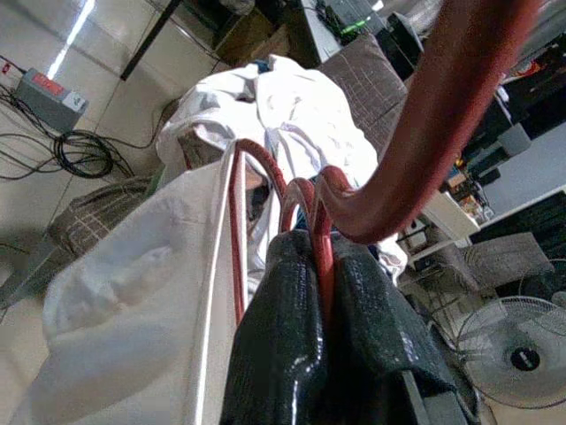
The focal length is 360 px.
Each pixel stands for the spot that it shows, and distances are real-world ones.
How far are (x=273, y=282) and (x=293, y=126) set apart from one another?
0.397 meters

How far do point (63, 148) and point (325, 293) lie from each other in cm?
113.4

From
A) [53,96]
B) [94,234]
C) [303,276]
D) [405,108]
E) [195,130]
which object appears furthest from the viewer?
[53,96]

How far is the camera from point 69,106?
0.950m

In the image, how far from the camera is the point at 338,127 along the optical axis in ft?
1.773

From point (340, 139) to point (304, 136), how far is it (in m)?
0.093

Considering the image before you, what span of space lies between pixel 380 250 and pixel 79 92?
106.4 centimetres

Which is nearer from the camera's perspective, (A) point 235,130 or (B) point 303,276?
(B) point 303,276

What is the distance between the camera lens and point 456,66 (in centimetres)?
4.1

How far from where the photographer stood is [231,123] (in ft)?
1.362

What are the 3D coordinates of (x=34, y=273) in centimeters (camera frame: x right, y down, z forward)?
(-44.5, 10.7, 63.7)

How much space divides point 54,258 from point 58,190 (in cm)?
39.8

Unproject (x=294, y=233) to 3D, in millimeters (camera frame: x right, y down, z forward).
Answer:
(2, 5, 83)

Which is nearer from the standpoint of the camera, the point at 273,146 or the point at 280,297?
the point at 280,297

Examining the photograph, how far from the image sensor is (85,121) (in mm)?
1084

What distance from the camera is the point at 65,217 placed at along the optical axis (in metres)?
0.552

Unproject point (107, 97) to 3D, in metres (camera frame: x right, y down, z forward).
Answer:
(-0.591, -0.386, 1.191)

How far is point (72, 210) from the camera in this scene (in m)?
0.557

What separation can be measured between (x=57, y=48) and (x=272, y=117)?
1045 millimetres

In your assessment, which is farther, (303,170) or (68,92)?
(68,92)

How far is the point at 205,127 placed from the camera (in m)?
0.413

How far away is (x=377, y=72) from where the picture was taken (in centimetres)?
79.7

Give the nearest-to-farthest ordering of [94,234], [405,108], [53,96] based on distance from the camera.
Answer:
[405,108]
[94,234]
[53,96]
